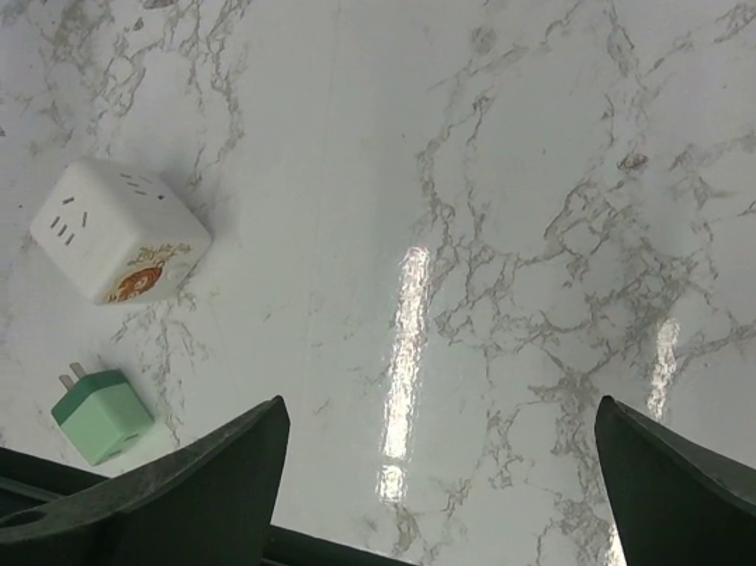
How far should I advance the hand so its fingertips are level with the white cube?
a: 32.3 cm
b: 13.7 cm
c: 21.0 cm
b
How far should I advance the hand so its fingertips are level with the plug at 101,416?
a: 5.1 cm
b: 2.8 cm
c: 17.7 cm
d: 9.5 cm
d
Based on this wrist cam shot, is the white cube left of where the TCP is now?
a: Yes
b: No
a
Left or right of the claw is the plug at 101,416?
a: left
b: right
a
